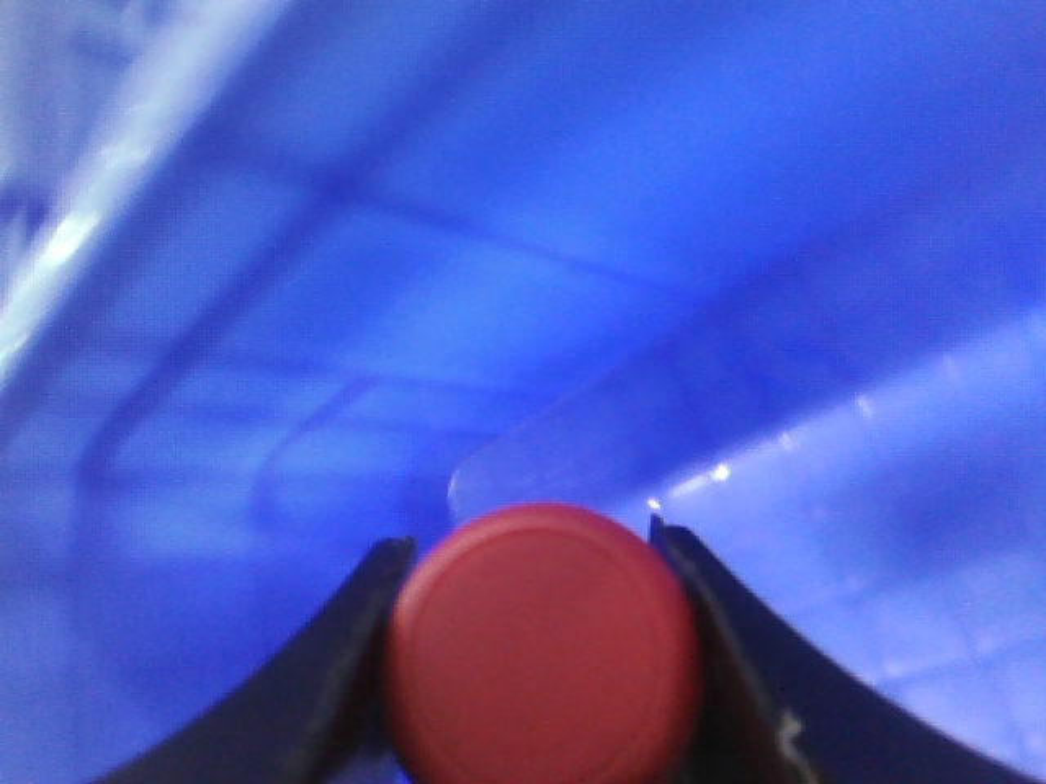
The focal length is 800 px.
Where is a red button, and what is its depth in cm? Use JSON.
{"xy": [543, 657], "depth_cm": 8.8}
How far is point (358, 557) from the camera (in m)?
0.268
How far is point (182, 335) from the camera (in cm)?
17.9
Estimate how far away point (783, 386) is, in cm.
21.7
